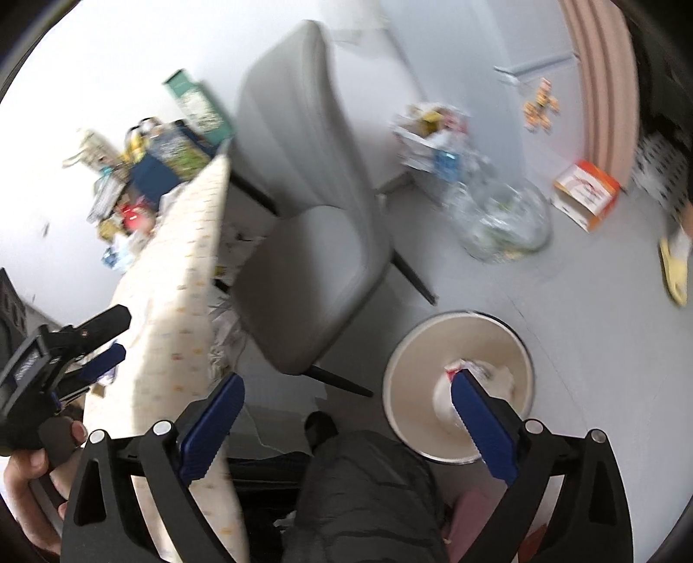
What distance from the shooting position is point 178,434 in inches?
2.49

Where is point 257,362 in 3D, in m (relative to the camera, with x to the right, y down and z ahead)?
(-0.431, 0.315, 1.211)

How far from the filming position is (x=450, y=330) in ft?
1.444

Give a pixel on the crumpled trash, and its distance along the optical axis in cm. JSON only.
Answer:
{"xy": [490, 373], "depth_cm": 50.2}

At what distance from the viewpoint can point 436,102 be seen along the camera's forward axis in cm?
81.1

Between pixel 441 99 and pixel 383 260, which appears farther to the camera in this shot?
pixel 441 99

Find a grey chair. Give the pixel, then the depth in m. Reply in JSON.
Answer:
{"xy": [312, 217], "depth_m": 0.716}

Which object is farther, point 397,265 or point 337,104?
point 397,265

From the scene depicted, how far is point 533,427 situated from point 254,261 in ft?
2.609

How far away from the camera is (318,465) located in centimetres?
29.4

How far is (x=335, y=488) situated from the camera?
0.247m

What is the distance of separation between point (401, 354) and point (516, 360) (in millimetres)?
198

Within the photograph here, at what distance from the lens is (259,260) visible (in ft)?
2.471

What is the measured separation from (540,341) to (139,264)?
111.0cm

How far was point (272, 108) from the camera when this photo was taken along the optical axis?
51.2 centimetres

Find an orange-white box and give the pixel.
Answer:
(585,195)

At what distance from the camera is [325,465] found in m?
0.285

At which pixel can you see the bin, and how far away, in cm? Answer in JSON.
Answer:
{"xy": [412, 390], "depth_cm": 48.6}

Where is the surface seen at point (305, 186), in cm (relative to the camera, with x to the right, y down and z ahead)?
(-11.5, -30.7, 68.6)

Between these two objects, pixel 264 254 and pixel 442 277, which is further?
pixel 442 277

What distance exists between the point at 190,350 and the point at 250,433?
1022mm
